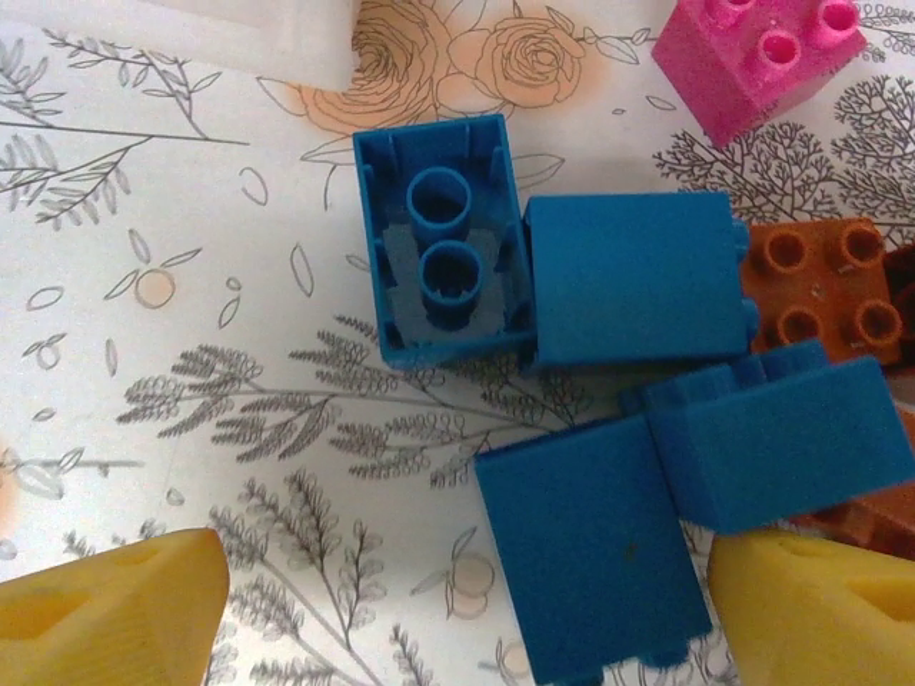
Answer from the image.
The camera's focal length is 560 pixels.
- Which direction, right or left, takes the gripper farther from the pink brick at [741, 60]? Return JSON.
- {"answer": "left"}
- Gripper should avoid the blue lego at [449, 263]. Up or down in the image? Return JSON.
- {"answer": "down"}
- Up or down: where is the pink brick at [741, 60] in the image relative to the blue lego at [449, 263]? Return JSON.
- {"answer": "up"}
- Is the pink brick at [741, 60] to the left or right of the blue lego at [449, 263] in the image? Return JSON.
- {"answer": "right"}
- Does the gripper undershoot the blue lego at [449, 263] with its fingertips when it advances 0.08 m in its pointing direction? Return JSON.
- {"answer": false}
